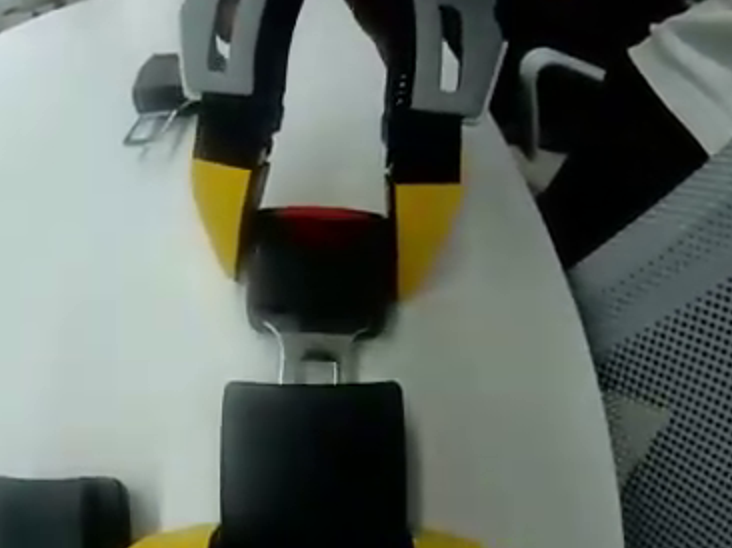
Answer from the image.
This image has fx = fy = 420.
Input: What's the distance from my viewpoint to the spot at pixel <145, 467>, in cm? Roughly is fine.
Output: 11 cm
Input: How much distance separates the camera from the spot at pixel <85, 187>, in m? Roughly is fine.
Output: 0.18 m
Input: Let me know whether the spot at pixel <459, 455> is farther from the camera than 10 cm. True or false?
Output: true
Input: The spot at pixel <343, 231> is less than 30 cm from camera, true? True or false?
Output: true
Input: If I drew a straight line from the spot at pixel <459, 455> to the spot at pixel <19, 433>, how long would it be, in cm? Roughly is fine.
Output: 16 cm
